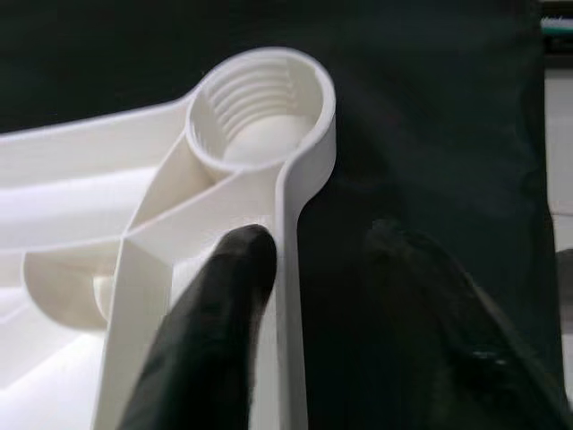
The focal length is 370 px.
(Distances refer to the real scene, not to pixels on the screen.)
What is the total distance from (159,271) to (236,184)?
0.048 metres

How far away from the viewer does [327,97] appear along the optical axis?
127 mm

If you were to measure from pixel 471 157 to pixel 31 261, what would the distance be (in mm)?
171

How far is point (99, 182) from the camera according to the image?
169mm

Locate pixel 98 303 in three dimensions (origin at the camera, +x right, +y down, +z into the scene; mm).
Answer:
(-74, 35, 141)

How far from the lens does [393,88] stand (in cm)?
15.7

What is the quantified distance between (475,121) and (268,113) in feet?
0.276

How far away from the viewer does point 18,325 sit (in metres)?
0.134

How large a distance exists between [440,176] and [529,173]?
1.18 inches

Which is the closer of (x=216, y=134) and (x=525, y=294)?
(x=525, y=294)

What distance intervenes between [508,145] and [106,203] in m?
0.166

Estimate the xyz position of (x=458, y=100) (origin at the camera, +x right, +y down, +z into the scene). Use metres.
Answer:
(0.070, -0.046, 0.148)

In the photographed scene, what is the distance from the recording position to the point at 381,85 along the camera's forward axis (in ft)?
0.521

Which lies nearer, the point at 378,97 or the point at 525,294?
the point at 525,294

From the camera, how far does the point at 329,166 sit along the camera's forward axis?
13.3 cm

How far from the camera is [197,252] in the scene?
141mm

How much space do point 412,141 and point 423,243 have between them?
75 millimetres

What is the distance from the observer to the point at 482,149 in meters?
0.137

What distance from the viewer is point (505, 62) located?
0.151m

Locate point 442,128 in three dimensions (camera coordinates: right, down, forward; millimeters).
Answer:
(61, -34, 144)

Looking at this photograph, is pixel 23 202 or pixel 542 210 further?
pixel 23 202
